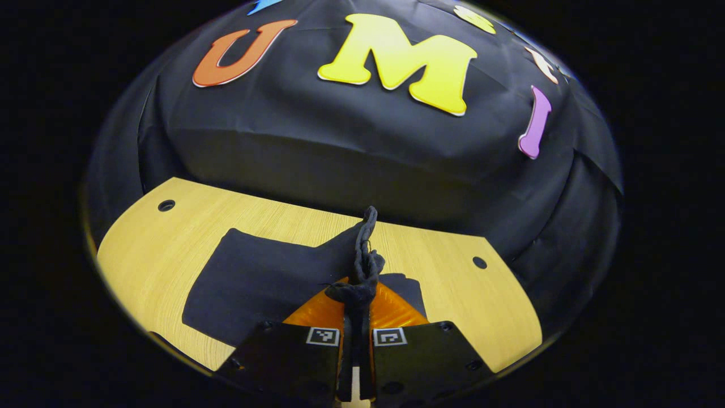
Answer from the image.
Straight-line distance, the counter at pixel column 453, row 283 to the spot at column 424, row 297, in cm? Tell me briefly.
approx 9.9 centimetres
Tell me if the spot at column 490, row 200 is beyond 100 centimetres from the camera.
nope
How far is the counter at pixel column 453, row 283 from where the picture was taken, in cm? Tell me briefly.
Around 33.4 centimetres.
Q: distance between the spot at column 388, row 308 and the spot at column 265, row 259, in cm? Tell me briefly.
Roughly 19.9 centimetres.
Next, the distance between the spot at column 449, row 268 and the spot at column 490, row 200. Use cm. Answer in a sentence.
I get 30.4 centimetres.
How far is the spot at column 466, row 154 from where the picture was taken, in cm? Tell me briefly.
Roughly 38.9 centimetres.
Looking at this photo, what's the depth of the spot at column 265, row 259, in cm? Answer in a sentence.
I'd estimate 22.0 centimetres.
